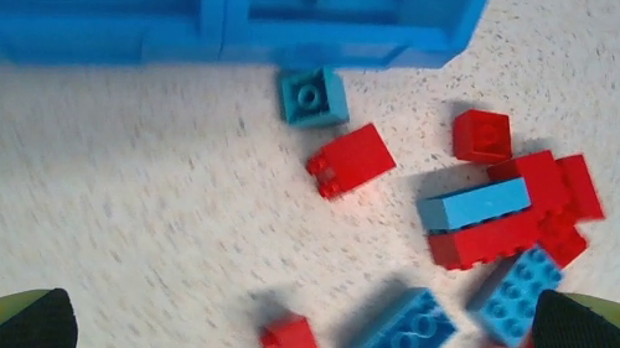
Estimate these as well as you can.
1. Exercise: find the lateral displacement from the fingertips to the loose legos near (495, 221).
Right 4.7 in
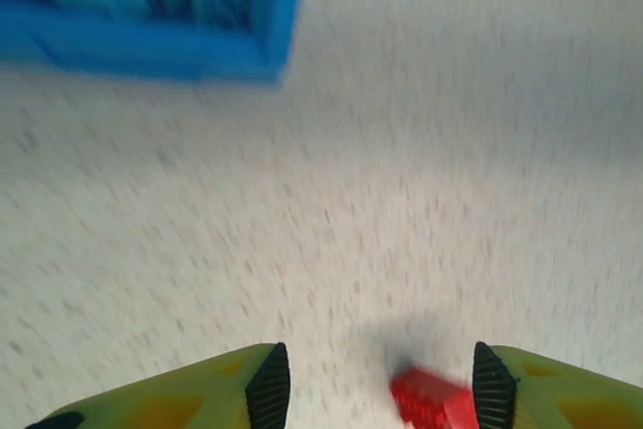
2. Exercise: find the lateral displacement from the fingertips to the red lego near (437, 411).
Right 1.2 in
